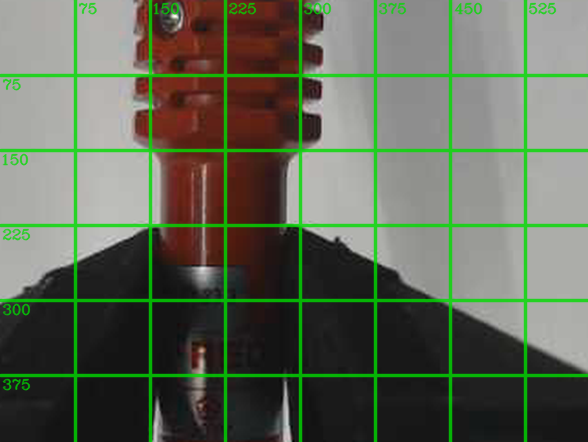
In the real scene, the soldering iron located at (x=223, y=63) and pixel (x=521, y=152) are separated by three inches, point to point.
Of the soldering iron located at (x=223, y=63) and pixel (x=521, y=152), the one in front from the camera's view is the soldering iron located at (x=223, y=63).
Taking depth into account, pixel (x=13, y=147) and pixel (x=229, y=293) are three inches apart.
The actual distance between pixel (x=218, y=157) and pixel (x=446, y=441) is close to three inches.
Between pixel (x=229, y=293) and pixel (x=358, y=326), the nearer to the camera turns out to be pixel (x=358, y=326).
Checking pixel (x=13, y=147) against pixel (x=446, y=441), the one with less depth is pixel (x=446, y=441).
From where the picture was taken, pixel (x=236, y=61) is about six inches away.
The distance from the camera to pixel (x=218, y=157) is six inches.
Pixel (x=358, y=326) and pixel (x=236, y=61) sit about two inches from each other.
